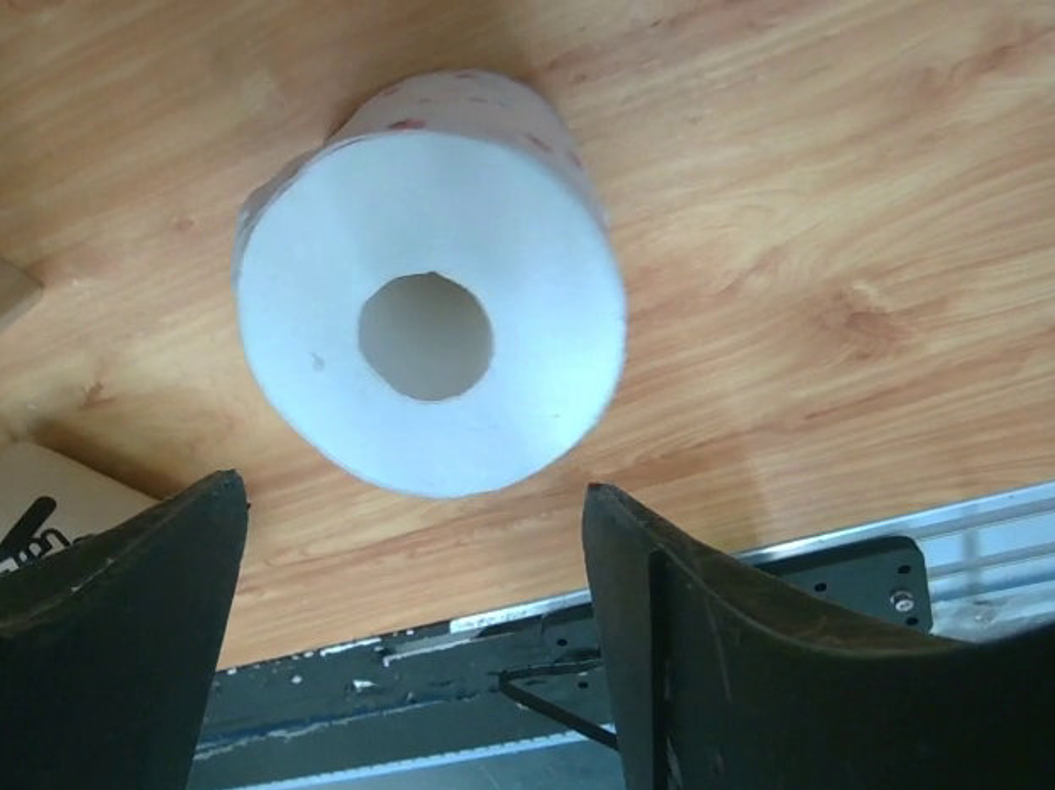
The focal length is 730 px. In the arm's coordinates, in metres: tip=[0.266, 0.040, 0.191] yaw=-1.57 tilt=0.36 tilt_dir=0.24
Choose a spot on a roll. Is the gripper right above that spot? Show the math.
Roll: pixel (429, 279)
Spot straight below the gripper: (441, 349)
Error right in the picture ~ -0.004 m
Error up in the picture ~ 0.020 m
Picture right, in the arm's axes = (cos(yaw), sin(yaw)) = (cos(-1.57), sin(-1.57)) = (0.001, -1.000)
Picture up, in the arm's axes = (-sin(yaw), cos(yaw)) = (1.000, 0.001)
Move = error right * picture right + error up * picture up = -0.004 * (0.001, -1.000) + 0.020 * (1.000, 0.001) = (0.020, 0.004) m
Target = tip + move = (0.266, 0.040) + (0.020, 0.004) = (0.286, 0.044) m
Length of the move = sqrt(0.020**2 + 0.004**2) = 0.02040 m
Lined up (within 0.02 m)? 0.02040 >= 0.02, so no
